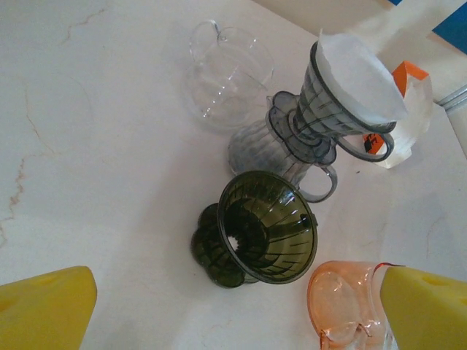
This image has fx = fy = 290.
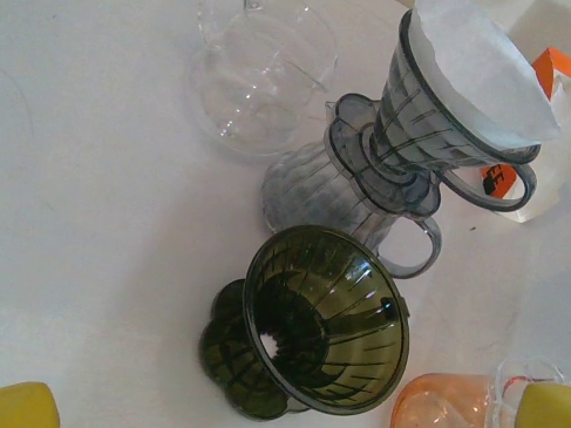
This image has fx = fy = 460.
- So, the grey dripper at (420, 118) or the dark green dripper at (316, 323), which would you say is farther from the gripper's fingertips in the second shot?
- The dark green dripper
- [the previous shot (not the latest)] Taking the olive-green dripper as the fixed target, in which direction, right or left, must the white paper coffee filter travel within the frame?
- Left
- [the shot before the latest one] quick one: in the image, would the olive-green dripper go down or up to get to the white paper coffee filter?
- Up
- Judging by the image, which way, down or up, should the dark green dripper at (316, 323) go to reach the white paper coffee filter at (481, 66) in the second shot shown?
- Up
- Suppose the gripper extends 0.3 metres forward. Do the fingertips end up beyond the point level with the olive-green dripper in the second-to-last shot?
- Yes
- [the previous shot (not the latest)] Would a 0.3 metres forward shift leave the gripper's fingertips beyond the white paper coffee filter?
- Yes
